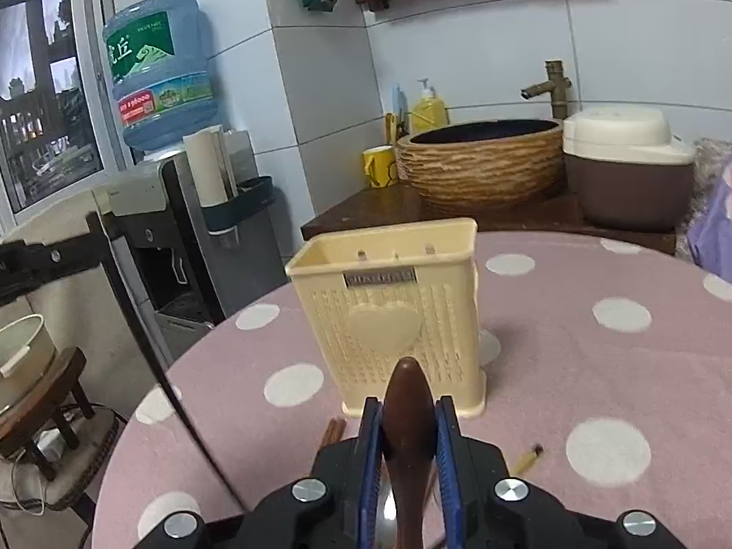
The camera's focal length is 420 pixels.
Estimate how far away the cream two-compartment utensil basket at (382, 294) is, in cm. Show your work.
Actual span ≈ 13.3 cm
Opposite edges: (311, 326), (477, 316)
Span in the image = sqrt((477 - 311)^2 + (326 - 316)^2) = 166 px
Depth = focal length * actual span / span in the image = 420 * 13.3 / 166 = 33.7 cm
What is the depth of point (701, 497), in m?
0.228
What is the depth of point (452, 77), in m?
1.063
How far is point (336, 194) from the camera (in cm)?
107.0
